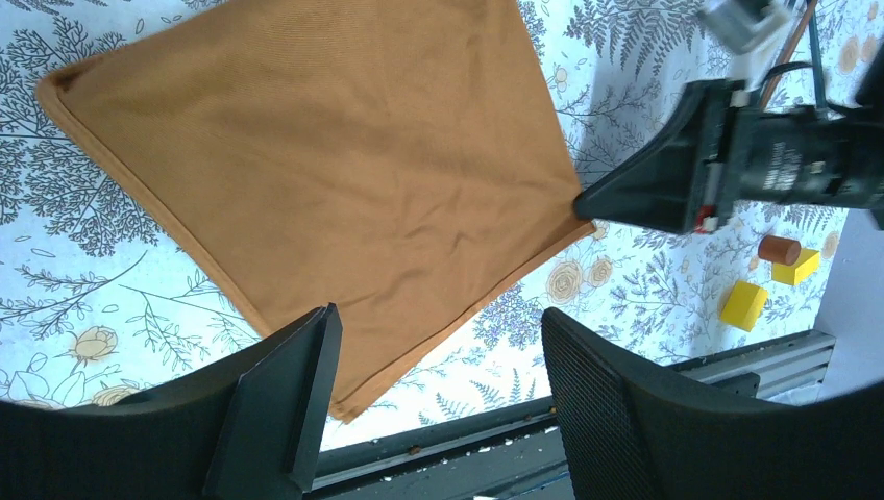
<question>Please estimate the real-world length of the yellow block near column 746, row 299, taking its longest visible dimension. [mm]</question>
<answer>51 mm.</answer>
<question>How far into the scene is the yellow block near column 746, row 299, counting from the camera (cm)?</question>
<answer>49.7 cm.</answer>
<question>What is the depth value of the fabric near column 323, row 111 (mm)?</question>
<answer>254 mm.</answer>
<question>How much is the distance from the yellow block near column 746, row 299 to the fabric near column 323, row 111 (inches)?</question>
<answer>19.4 in.</answer>
